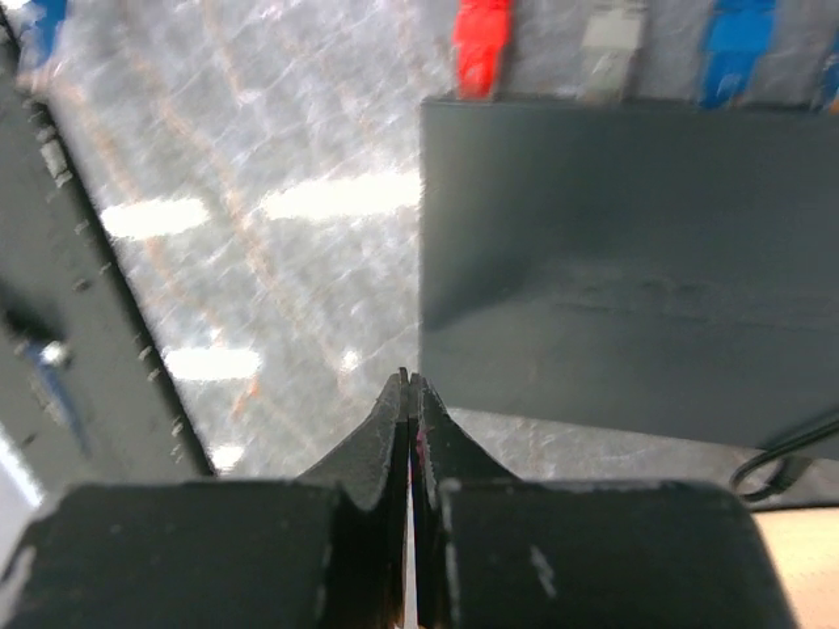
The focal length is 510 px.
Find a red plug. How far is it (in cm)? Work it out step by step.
Position in the image: (481, 22)
Edge pixels: (455, 49), (502, 49)
Apparent span = 502 - 455 = 47 px
Physical span ≈ 1.2 cm
Distance from the camera = focal length · physical span / apparent span = 510 · 1.2 / 47 = 13.0 cm
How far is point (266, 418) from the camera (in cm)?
23.6
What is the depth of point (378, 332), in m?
0.200
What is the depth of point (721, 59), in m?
0.121
